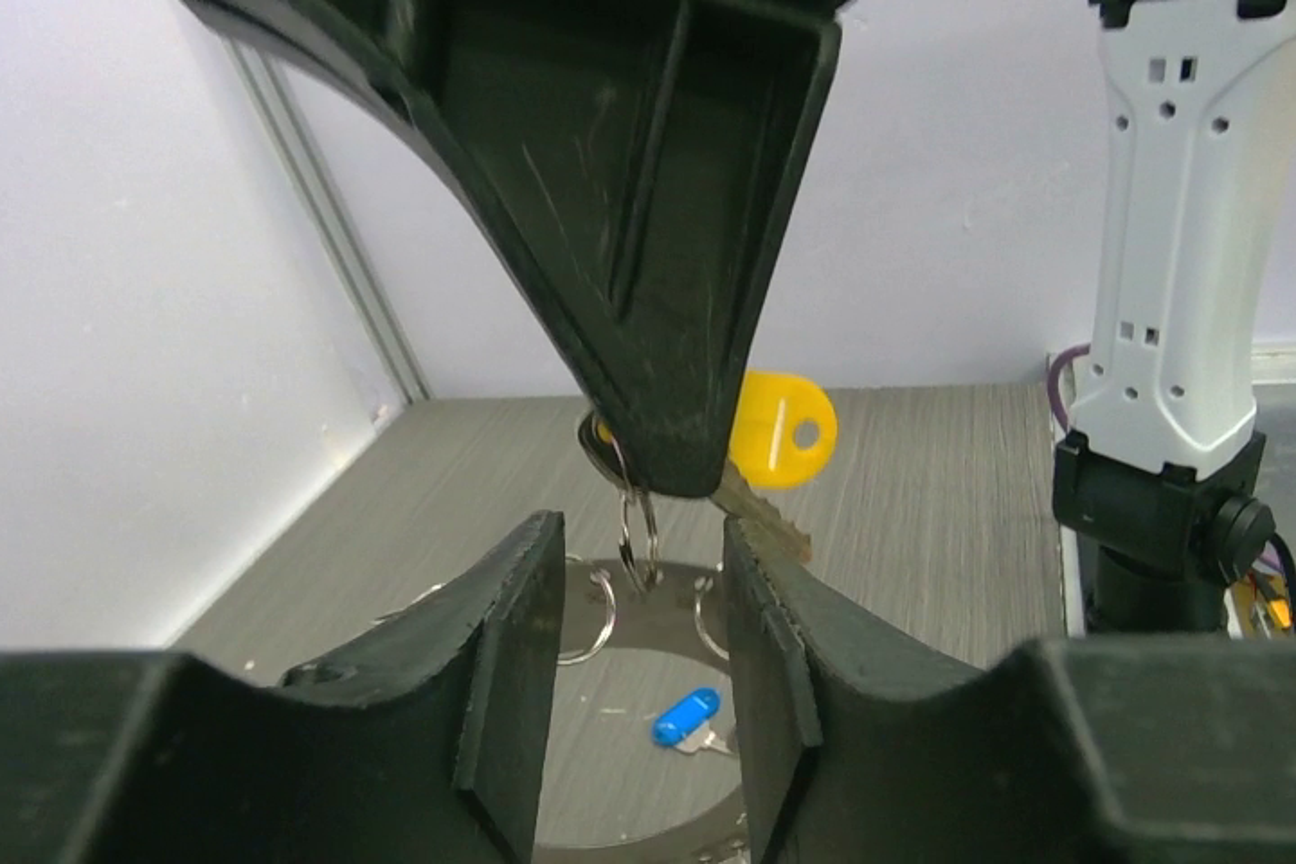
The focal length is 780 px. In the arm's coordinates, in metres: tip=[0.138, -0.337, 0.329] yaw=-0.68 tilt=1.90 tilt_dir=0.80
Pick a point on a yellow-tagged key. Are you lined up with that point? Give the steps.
Yellow-tagged key: pixel (785, 418)
Spot straight below the gripper: (641, 530)
Offset right in the image ≈ 0.031 m
Offset up in the image ≈ 0.005 m
Image right, in the arm's axes = (cos(yaw), sin(yaw)) = (cos(-0.68), sin(-0.68)) = (0.778, -0.629)
Image up, in the arm's axes = (-sin(yaw), cos(yaw)) = (0.629, 0.778)
Move = offset right × image right + offset up × image up = 0.031 × (0.778, -0.629) + 0.005 × (0.629, 0.778) = (0.027, -0.016) m
Target = tip + move = (0.138, -0.337) + (0.027, -0.016) = (0.165, -0.353) m
Length of the move = √(0.027² + (-0.016)²) = 0.031 m
Lined up (within 0.02 m)? 0.031 ≥ 0.02, so no
